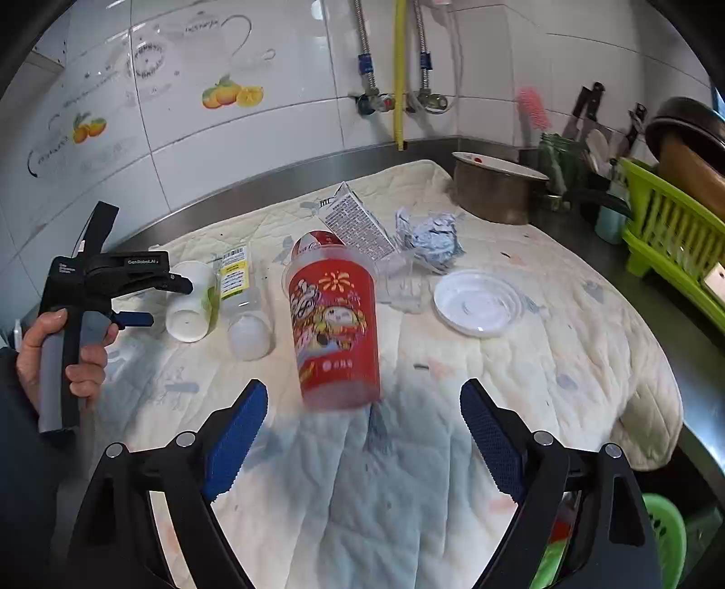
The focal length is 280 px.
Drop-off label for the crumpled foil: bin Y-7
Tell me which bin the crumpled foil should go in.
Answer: Bin Y-7
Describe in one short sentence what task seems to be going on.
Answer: Someone seems to be using hand-held grippers to pick up or sort items on a quilted cloth.
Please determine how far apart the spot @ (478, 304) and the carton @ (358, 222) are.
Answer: 15.0cm
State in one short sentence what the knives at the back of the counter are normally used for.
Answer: They are normally used for cutting and slicing food.
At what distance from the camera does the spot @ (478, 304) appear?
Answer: 27.3cm
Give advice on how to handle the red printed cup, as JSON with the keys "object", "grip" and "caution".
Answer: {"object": "red printed cup", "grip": "close the jaws gently around its sides", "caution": "avoid squeezing hard, as it may crush or spill"}
